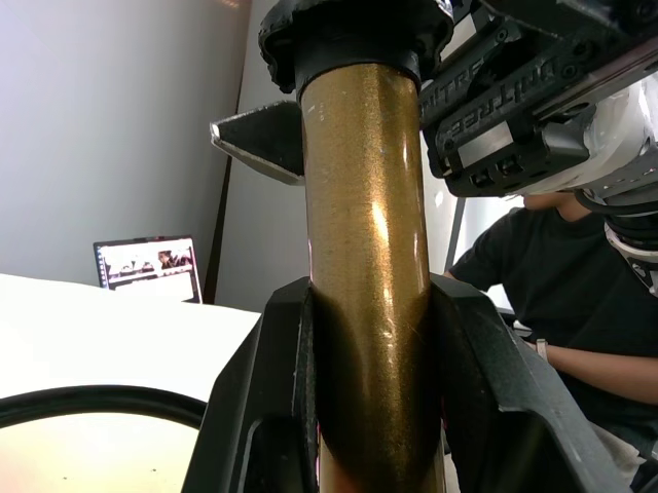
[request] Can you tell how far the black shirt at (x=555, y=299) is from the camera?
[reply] approximately 89.2 cm
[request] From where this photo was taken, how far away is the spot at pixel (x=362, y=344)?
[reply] approximately 7.7 cm
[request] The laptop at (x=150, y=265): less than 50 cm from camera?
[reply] no
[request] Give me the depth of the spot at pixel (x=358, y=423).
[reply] approximately 7.5 cm
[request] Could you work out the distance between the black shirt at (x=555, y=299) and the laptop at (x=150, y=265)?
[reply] approximately 98.9 cm
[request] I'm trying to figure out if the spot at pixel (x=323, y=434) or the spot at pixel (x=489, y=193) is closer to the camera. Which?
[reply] the spot at pixel (x=323, y=434)
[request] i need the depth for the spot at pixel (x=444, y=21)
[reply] approximately 8.3 cm
